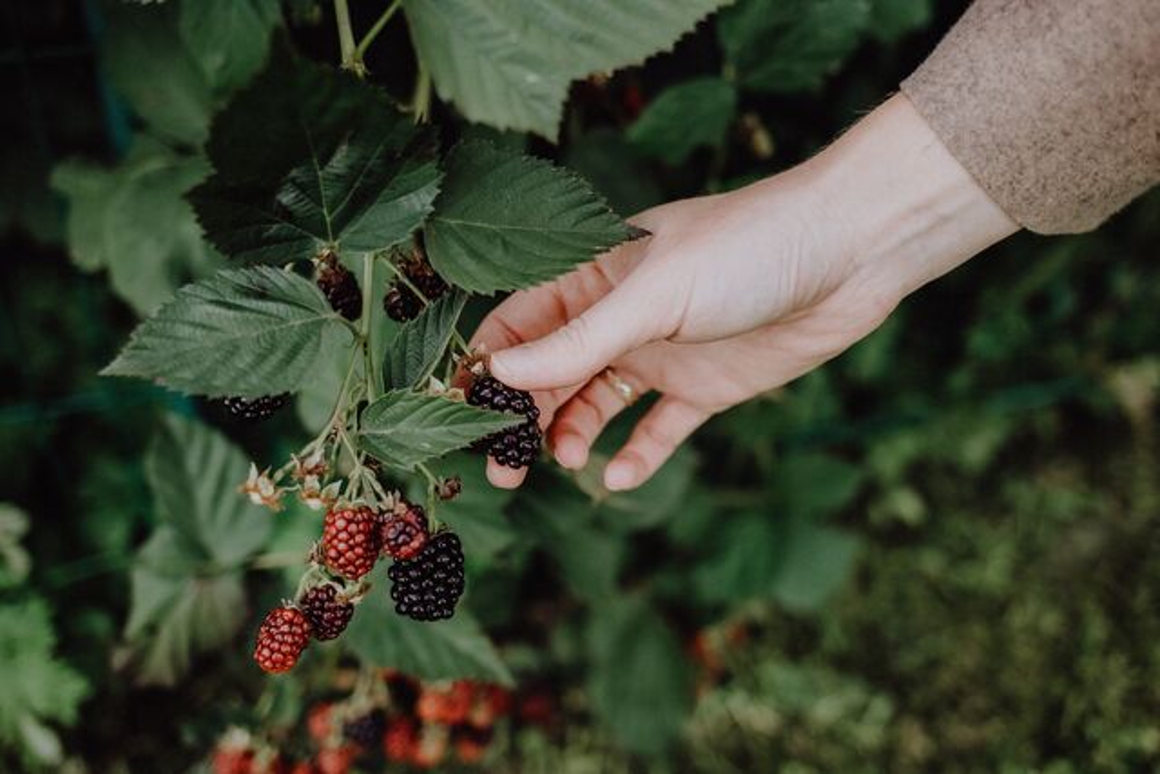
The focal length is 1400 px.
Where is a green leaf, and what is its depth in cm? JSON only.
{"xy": [232, 336], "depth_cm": 41.5}
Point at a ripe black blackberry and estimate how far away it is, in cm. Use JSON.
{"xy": [513, 437], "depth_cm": 43.3}
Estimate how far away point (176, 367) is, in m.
0.403
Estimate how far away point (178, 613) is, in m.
0.607
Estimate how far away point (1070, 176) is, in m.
0.503
